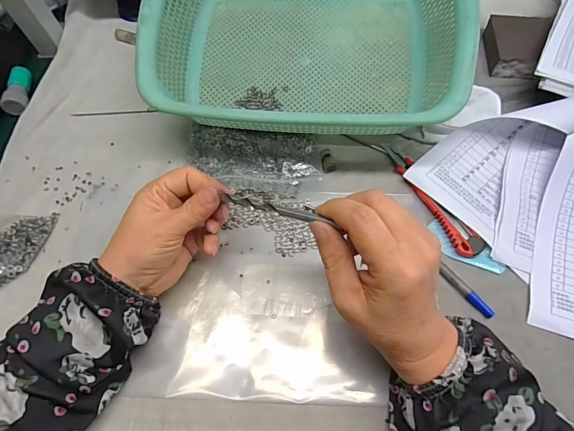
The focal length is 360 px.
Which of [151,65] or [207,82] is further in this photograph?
[207,82]

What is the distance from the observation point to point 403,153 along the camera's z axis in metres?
0.373

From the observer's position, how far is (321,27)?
1.340 ft

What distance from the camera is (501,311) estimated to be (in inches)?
11.98

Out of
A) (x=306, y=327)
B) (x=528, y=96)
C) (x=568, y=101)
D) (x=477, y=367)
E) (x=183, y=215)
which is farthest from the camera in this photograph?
(x=528, y=96)

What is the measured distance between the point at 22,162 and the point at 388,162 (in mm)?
387

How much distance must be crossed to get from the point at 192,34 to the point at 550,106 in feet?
1.219

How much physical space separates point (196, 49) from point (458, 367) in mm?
393

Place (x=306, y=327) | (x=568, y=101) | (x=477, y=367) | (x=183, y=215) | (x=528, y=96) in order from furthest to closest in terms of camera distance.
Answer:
(x=528, y=96), (x=568, y=101), (x=306, y=327), (x=183, y=215), (x=477, y=367)

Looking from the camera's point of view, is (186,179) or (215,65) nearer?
(186,179)

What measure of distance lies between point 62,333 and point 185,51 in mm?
301

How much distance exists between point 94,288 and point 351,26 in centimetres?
36.8

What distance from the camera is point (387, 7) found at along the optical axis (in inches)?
15.79

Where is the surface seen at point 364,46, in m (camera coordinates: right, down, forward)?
(0.086, -0.187, 0.398)

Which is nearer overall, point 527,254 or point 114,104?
point 527,254

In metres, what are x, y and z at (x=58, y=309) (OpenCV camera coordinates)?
(-0.158, 0.065, 0.249)

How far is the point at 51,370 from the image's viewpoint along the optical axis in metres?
0.236

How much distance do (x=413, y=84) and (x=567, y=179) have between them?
16.9 centimetres

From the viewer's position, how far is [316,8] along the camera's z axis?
0.415 metres

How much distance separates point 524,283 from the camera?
0.310 m

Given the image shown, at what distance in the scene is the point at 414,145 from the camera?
376 mm

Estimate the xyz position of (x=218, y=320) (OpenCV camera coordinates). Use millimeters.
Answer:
(-59, 90, 308)

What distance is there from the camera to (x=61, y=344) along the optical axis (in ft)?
0.792
